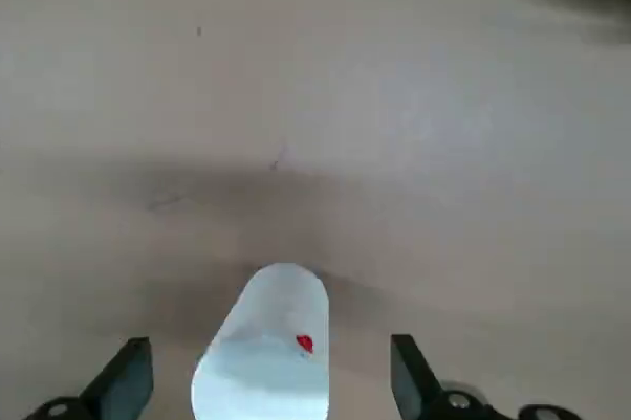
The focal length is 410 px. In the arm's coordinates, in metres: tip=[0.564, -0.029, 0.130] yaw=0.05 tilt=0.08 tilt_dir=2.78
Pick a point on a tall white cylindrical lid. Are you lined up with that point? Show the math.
Tall white cylindrical lid: at (259, 385)
Going straight down, the gripper lands at: (295, 271)
Gap right in the image ≈ -0.008 m
Gap up in the image ≈ -0.025 m
Image right, in the arm's axes = (cos(yaw), sin(yaw)) = (cos(0.05), sin(0.05)) = (0.999, 0.050)
Image up, in the arm's axes = (-sin(yaw), cos(yaw)) = (-0.050, 0.999)
Move = gap right · image right + gap up · image up = -0.008 · (0.999, 0.050) + (-0.025) · (-0.050, 0.999) = (-0.007, -0.025) m
Target = tip + move = (0.564, -0.029) + (-0.007, -0.025) = (0.557, -0.054) m
Length of the move = √((-0.007)² + (-0.025)²) = 0.026 m
Lined up (within 0.02 m)? 0.026 ≥ 0.02, so no
